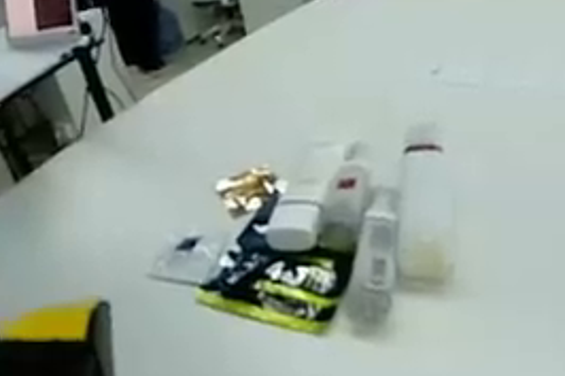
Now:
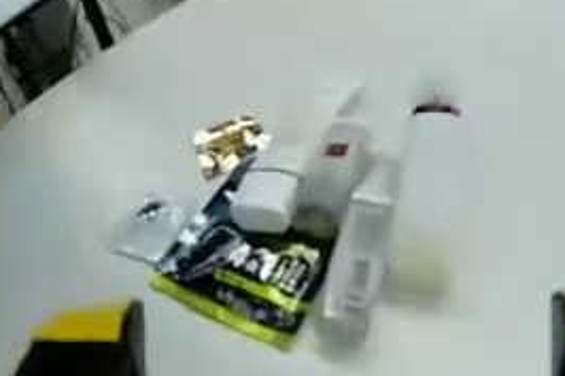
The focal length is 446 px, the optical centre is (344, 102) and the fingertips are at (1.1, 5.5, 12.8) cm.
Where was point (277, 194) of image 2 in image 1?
[304, 218]
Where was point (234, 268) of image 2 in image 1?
[272, 279]
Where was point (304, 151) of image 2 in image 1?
[321, 187]
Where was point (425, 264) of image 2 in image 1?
[429, 261]
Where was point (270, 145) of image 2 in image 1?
[288, 187]
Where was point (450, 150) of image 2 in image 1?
[442, 177]
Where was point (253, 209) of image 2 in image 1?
[286, 230]
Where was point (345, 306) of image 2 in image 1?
[370, 291]
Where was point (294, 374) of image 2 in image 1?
[328, 355]
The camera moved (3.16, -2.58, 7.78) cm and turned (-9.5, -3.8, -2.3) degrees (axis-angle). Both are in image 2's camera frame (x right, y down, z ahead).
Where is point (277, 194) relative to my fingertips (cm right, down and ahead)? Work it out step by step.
Same point in image 1: (304, 218)
Lens distortion: small
With the camera's turn undone = (304, 218) rotated by (9.5, 3.8, 2.3) degrees = (331, 140)
Disparity in x = 331 - 277 = 54 px
Pixels from centre = 331 - 344 = -13 px
Depth = (focal length × move right - pixels from centre × move ahead) / disparity = (446 × 3.16 - (-13) × 7.78) / 54 = (1409.36 - (-101.14)) / 54 = 1510.5 / 54 = 28.0 cm
Right of the camera ≈ -4.3 cm
Down from the camera ≈ 5.9 cm
From the fingertips = (right, down, depth) - fingertips = (-4.3, 5.9, 28.0) - (1.1, 5.5, 12.8) = (-5.4, 0.4, 15.2) cm
Would the fingertips close on that exact spot? no
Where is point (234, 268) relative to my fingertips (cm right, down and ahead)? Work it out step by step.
Same point in image 1: (272, 279)
Lens distortion: large, but it mostly cancels out here
With the camera's turn undone = (272, 279) rotated by (9.5, 3.8, 2.3) degrees = (300, 195)
Disparity in y = 195 - 268 = -73 px
Pixels from centre = 195 - 102 = 93 px
Depth = (focal length × move down - pixels from centre × move ahead) / disparity = (446 × (-2.58) - 93 × 7.78) / (-73) = (-1150.68 - 723.54) / (-73) = -1874.22 / (-73) = 25.7 cm
Right of the camera ≈ -6.8 cm
Down from the camera ≈ 10.3 cm
From the fingertips = (right, down, depth) - fingertips = (-6.8, 10.3, 25.7) - (1.1, 5.5, 12.8) = (-7.9, 4.8, 12.9) cm
Would the fingertips close on that exact spot? no
